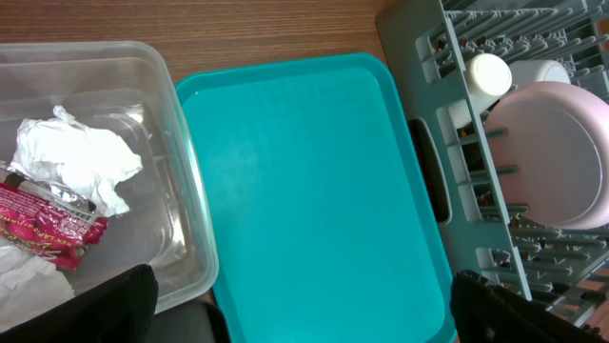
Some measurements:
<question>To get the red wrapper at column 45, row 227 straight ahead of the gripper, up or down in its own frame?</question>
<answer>down</answer>
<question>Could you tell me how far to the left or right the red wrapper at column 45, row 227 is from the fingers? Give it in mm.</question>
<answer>194 mm to the left</answer>
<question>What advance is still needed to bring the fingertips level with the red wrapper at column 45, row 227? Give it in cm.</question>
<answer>11.6 cm</answer>
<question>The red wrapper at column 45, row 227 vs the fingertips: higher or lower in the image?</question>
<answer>higher</answer>
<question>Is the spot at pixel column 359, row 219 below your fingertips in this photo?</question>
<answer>no</answer>
